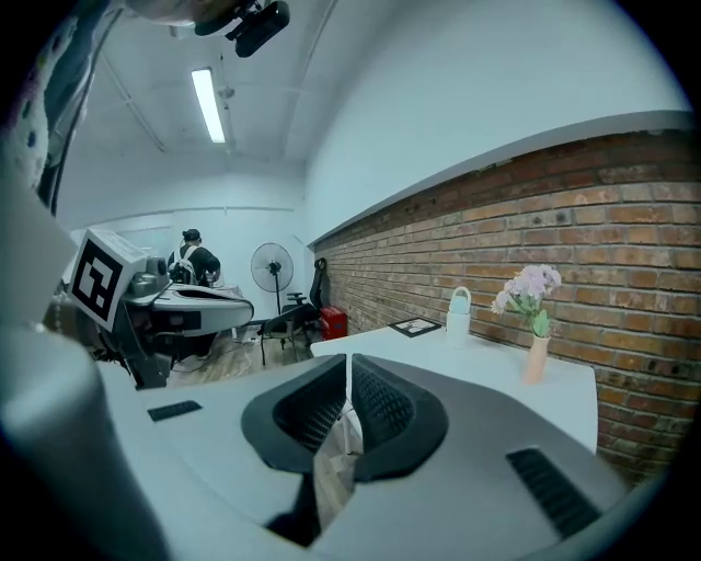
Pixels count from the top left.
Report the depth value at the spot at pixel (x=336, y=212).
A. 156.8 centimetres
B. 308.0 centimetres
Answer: A
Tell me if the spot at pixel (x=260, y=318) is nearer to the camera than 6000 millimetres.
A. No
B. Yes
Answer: B
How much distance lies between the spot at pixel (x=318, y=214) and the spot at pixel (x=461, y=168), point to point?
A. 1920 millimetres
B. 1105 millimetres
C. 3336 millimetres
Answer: A
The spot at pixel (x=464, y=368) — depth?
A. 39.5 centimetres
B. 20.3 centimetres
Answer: A
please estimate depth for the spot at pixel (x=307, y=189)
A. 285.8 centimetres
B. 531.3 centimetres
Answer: A
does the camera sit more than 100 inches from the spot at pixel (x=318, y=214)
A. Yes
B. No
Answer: B
